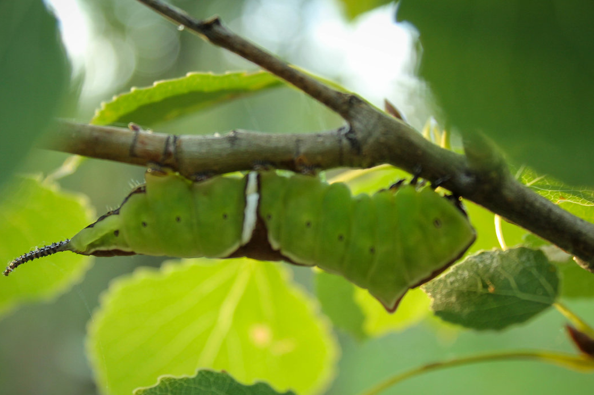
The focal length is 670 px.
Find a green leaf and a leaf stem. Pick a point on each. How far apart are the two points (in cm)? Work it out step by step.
Green leaf: pixel (210, 328), depth ≈ 9.9 cm
Leaf stem: pixel (440, 365), depth ≈ 7.5 cm
Offset in the image plane ≈ 2.8 cm
Depth offset = 9.9 − 7.5 = 2.4 cm
Straight-line distance = √(offset in the image plane² + depth offset²) = √(2.8² + 2.4²) = 3.7 cm
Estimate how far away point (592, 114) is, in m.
0.036
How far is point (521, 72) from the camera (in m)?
0.037
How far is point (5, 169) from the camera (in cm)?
3.8
